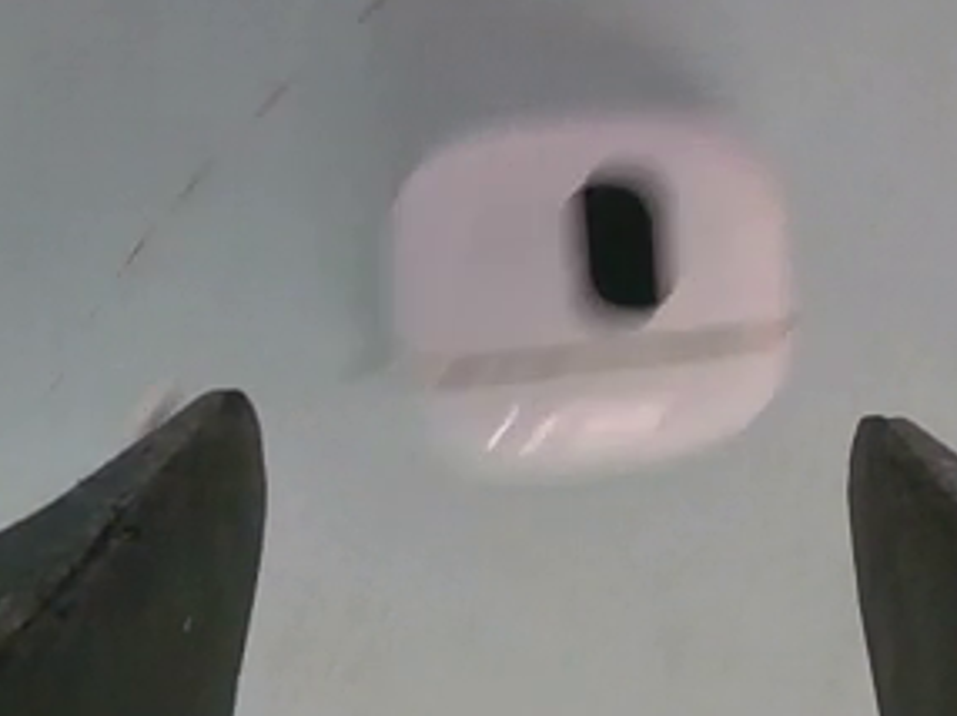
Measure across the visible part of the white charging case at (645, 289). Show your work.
True span ≈ 5.2 cm
Opposite edges: (392, 307), (790, 280)
Apparent span = sqrt((790 - 392)^2 + (307 - 280)^2) = 399 px
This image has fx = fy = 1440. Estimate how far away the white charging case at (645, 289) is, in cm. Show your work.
Depth = focal length * true span / apparent span = 1440 * 5.2 / 399 = 18.8 cm
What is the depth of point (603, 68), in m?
0.203
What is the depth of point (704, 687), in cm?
21.1
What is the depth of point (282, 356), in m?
0.191
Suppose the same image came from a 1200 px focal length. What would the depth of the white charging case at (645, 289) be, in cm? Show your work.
Depth = focal length * true span / apparent span = 1200 * 5.2 / 399 = 15.6 cm
